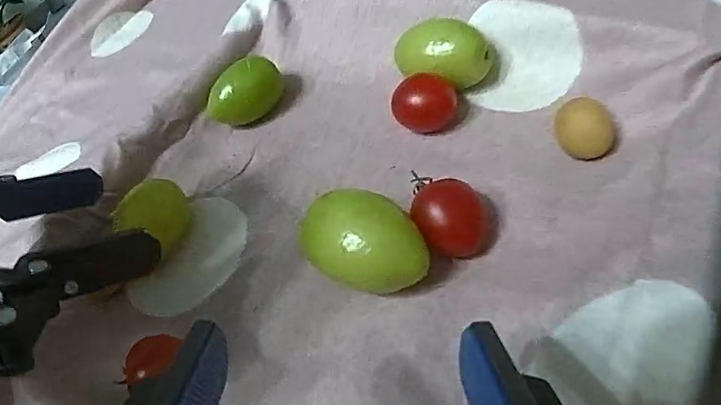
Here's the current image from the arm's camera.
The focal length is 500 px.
Prompt: The bright red tomato seen at (425, 102): how wide? Report lengths in m. Return JSON.
Response: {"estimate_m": 0.031}

Prompt: What's the camera's distance to the bright red tomato seen at (425, 102)? Report lengths in m. Return JSON.
Response: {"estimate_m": 0.225}

